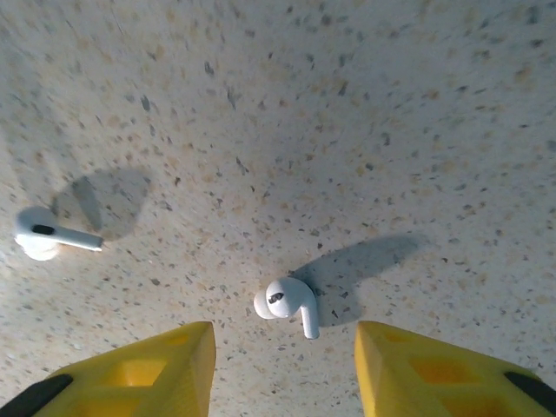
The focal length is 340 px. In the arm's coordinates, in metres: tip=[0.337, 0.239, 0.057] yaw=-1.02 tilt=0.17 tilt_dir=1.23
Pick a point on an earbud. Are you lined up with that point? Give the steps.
Earbud: pixel (288, 294)
Going straight down, the gripper lands at: (295, 263)
Offset right in the image ≈ -0.002 m
Offset up in the image ≈ -0.007 m
Image right, in the arm's axes = (cos(yaw), sin(yaw)) = (cos(-1.02), sin(-1.02)) = (0.523, -0.852)
Image up, in the arm's axes = (-sin(yaw), cos(yaw)) = (0.852, 0.523)
Move = offset right * image right + offset up * image up = -0.002 * (0.523, -0.852) + (-0.007) * (0.852, 0.523) = (-0.007, -0.002) m
New position = tip + move = (0.337, 0.239) + (-0.007, -0.002) = (0.330, 0.237) m
Length of the move = sqrt((-0.007)^2 + (-0.002)^2) = 0.007 m
Lined up (within 0.02 m)? 0.007 < 0.02, so yes
